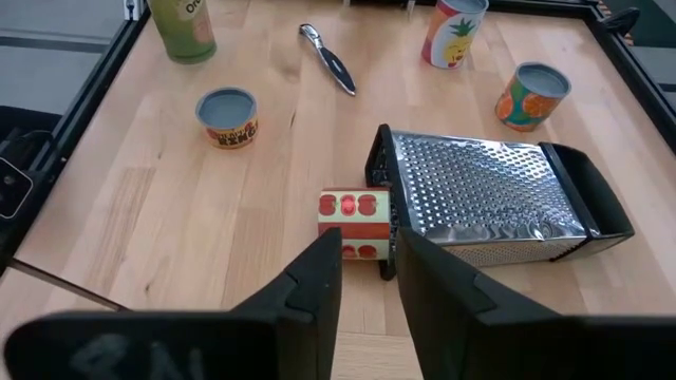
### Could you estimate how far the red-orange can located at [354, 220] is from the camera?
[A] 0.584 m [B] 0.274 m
[B]

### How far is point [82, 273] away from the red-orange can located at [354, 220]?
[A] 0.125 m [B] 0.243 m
[B]

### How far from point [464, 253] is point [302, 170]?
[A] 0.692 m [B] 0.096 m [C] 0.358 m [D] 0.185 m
[D]

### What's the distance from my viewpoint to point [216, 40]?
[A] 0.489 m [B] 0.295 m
[A]

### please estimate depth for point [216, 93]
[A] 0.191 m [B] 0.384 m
[B]

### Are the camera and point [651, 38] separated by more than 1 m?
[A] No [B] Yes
[B]

